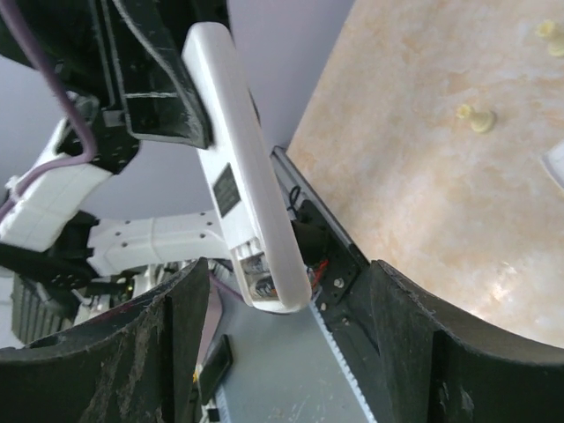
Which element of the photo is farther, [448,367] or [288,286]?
[288,286]

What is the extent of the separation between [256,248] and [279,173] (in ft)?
2.069

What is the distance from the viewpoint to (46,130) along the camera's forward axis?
67.6 centimetres

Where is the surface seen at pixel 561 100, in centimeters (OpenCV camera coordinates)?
(25.0, -10.0, 32.6)

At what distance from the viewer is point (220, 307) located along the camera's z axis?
90.0 centimetres

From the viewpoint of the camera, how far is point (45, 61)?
0.878 feet

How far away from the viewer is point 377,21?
1.951 ft

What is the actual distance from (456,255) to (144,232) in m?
0.380

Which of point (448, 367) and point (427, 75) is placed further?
point (427, 75)

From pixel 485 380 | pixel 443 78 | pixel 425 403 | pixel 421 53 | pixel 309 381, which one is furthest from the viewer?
pixel 309 381

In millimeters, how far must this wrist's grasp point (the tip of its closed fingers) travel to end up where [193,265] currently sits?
38

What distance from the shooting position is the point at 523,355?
59 millimetres

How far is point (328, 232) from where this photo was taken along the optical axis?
0.583m

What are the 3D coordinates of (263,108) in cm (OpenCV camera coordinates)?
(-3.8, -20.9, 78.1)

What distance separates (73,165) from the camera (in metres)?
0.357

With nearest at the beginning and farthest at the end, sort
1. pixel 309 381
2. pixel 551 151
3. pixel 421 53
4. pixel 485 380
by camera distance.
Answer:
pixel 485 380 → pixel 551 151 → pixel 421 53 → pixel 309 381

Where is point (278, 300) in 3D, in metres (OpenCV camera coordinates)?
(-0.001, 0.037, 0.160)

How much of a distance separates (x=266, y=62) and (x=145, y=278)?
39.74 inches

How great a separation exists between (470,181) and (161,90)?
324 mm

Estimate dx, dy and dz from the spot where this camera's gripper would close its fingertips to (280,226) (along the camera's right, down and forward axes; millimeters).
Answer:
(-3, -16, 8)

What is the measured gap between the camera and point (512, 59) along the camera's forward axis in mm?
376

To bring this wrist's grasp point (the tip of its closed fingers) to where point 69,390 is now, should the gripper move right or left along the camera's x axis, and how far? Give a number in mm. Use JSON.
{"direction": "left", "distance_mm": 34}

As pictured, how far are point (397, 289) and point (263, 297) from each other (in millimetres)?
80

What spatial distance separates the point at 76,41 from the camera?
26.9cm

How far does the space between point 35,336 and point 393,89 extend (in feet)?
3.013

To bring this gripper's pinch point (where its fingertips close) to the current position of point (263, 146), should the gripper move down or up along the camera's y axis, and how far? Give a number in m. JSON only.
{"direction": "up", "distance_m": 0.049}
